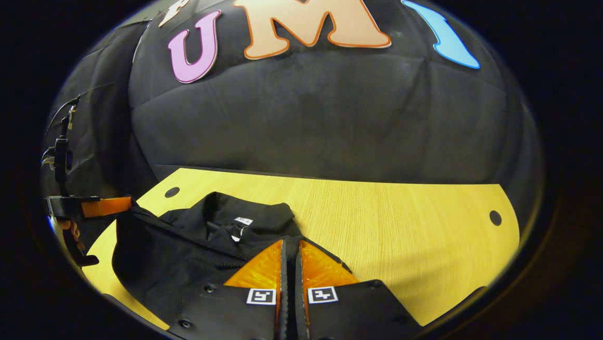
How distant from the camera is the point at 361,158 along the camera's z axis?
40.8cm

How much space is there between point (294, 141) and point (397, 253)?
0.360m

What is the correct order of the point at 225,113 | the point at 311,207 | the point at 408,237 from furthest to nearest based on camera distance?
the point at 225,113 > the point at 311,207 > the point at 408,237

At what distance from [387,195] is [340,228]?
121mm

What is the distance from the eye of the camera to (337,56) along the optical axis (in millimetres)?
303

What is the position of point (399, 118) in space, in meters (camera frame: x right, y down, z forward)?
(0.224, -0.137, 0.334)

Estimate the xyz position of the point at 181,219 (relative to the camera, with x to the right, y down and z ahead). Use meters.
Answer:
(-0.217, 0.098, 0.246)

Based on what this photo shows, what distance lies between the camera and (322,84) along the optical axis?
1.135 feet

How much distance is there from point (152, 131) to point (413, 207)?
3.122 feet

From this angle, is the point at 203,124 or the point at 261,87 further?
the point at 203,124

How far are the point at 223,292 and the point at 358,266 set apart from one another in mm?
168

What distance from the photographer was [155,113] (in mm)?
495

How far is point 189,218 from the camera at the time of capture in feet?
0.798

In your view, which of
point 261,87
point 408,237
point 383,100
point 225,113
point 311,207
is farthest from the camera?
point 225,113

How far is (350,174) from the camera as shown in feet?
1.425

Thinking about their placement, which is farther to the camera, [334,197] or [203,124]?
[203,124]

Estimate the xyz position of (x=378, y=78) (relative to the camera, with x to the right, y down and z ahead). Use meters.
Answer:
(0.174, -0.231, 0.304)

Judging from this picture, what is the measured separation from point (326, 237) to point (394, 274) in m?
0.113

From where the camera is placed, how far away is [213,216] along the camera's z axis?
10.37 inches

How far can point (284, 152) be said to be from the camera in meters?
0.459

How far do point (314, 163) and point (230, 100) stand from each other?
307 mm

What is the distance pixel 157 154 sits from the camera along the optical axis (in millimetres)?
608

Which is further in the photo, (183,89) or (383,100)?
(183,89)
